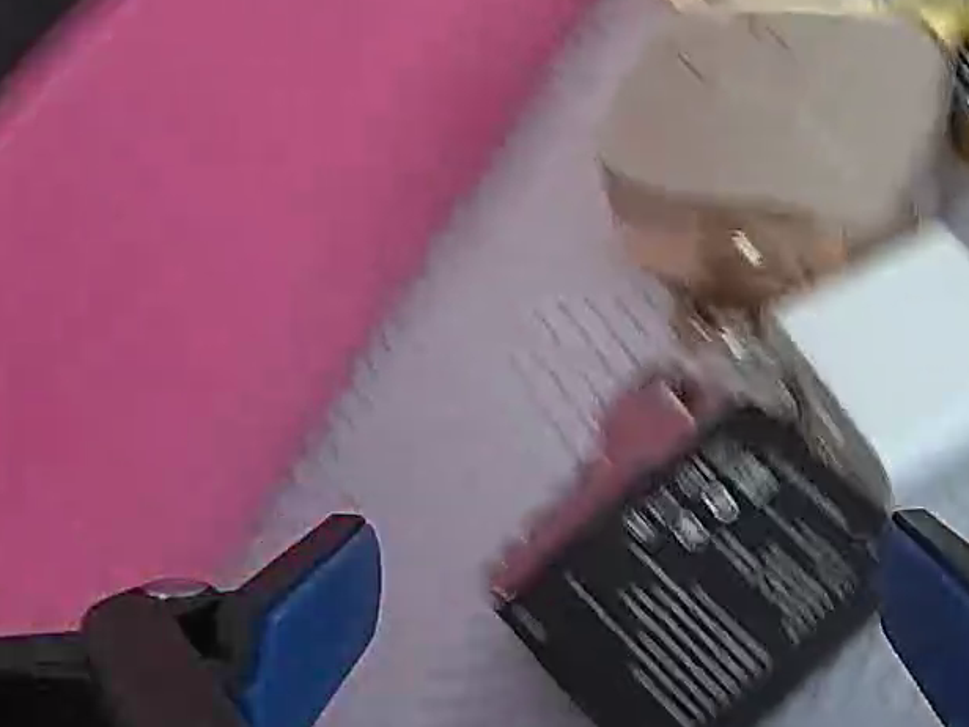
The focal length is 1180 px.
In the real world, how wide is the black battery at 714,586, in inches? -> about 2.5 inches
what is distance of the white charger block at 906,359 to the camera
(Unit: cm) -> about 20.7 centimetres
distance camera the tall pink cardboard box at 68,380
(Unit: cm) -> about 17.9 centimetres
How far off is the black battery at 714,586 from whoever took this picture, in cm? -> about 20.1 centimetres
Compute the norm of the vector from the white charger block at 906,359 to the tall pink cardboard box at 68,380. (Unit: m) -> about 0.146 metres
